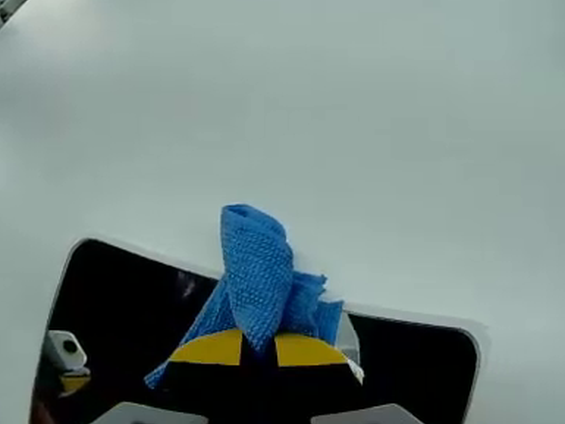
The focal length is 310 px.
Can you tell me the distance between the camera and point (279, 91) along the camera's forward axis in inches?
7.40

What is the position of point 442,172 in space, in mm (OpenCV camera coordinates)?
(91, -21, 157)

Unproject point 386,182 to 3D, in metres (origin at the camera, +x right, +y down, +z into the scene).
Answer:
(0.056, -0.015, 0.158)

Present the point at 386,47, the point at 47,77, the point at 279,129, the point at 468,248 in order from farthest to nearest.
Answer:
the point at 47,77
the point at 386,47
the point at 279,129
the point at 468,248

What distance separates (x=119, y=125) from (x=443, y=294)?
0.753ft

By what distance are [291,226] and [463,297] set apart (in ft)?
0.316

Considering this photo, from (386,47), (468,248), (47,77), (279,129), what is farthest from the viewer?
(47,77)

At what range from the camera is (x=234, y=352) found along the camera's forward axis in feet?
0.280

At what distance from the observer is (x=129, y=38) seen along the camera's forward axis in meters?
0.238

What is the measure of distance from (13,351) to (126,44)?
28.2 cm

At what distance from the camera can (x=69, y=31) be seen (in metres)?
0.274

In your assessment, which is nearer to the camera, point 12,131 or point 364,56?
point 364,56

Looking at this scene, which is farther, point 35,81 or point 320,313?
point 35,81

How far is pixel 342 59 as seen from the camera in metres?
0.195

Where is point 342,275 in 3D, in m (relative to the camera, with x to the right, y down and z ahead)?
(0.029, 0.030, 0.143)

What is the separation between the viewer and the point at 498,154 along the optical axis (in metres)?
0.157

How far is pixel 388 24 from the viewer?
0.680 feet

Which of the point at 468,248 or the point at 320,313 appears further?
the point at 468,248

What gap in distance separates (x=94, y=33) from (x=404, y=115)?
32.8 centimetres

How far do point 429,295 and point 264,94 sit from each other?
15.2 centimetres

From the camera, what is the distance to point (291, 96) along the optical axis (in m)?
0.186

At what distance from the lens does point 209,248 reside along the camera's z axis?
0.504 ft
